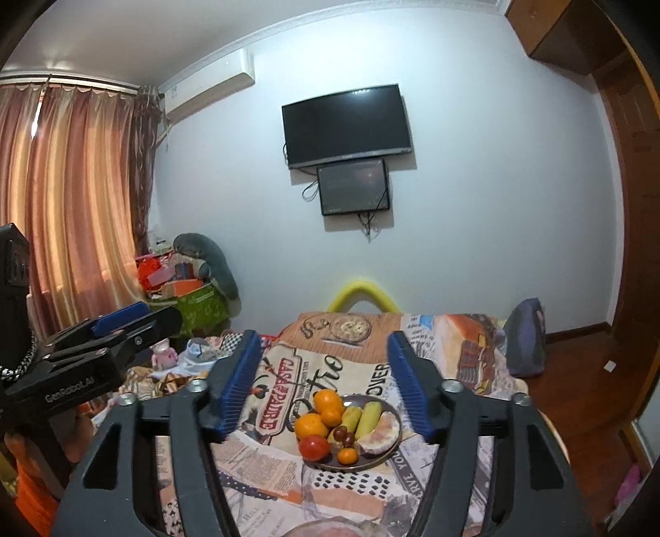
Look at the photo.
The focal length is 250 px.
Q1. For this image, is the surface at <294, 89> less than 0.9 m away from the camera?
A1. no

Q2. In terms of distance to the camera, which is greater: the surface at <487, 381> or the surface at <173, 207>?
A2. the surface at <173, 207>

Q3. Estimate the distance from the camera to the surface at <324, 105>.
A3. around 1.3 m

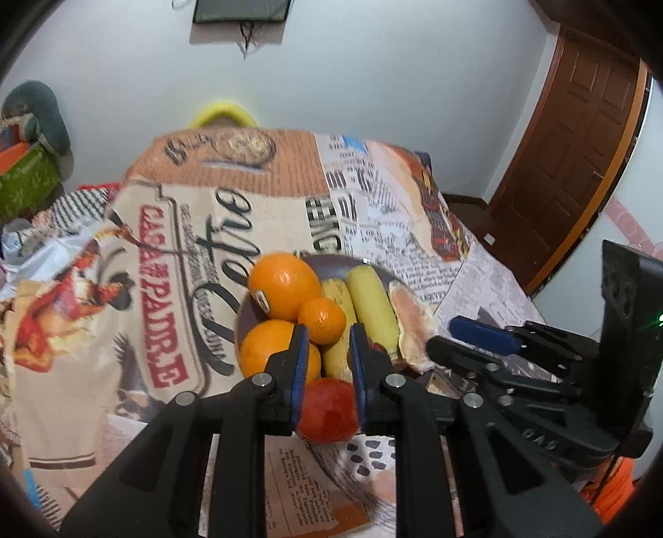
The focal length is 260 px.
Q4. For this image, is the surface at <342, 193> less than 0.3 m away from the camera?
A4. no

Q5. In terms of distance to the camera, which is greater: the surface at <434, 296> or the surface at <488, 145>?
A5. the surface at <488, 145>

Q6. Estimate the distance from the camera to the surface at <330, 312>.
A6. around 0.2 m

